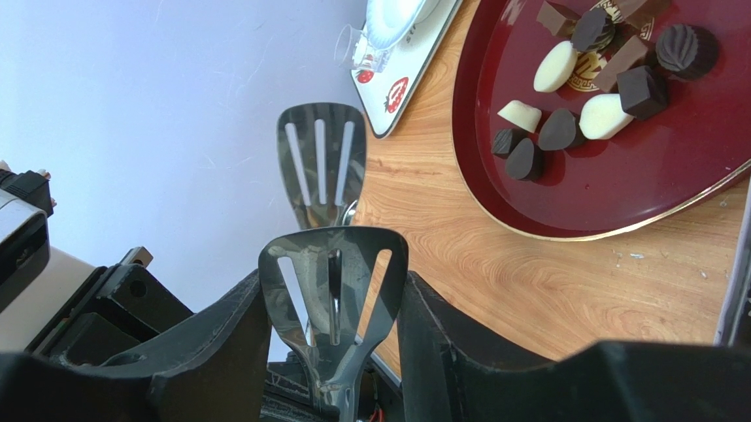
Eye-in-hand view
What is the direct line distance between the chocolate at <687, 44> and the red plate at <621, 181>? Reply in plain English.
86mm

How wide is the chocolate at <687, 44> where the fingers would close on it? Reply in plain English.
About 33mm across.

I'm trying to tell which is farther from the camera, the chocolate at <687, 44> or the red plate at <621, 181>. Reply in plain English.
My answer is the red plate.

